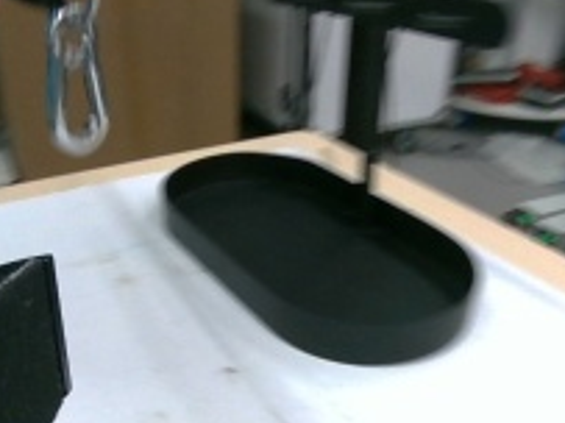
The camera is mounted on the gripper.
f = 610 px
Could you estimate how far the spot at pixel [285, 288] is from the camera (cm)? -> Approximately 42.7 centimeters
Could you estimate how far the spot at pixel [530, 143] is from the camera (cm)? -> Approximately 275.9 centimeters
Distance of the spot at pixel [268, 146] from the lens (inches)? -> Approximately 28.2 inches
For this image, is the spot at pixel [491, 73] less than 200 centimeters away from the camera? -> No
